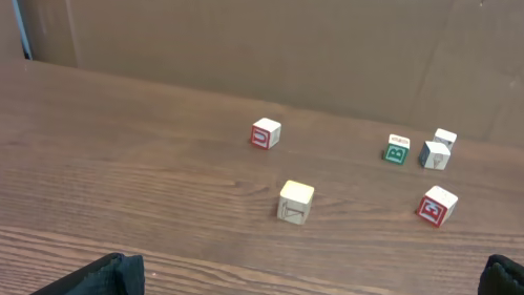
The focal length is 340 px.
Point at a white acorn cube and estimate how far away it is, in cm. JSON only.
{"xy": [295, 192], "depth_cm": 35.1}
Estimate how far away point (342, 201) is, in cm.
40.2
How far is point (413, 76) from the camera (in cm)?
58.6
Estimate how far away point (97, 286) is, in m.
0.078
